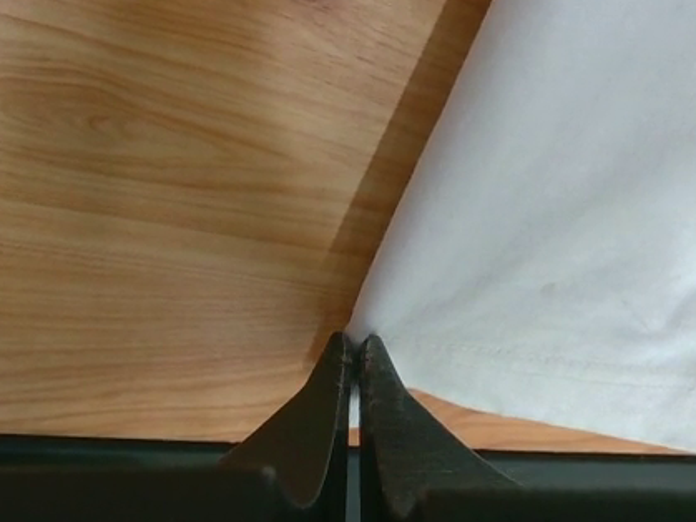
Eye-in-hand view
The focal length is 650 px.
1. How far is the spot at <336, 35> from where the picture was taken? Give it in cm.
11.4 centimeters
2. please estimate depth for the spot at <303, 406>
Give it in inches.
4.0 inches
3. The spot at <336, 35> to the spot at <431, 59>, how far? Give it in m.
0.019 meters
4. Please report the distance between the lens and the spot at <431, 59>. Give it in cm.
12.1 centimeters
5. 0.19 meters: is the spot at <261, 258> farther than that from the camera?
no
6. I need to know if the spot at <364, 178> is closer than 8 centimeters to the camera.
no
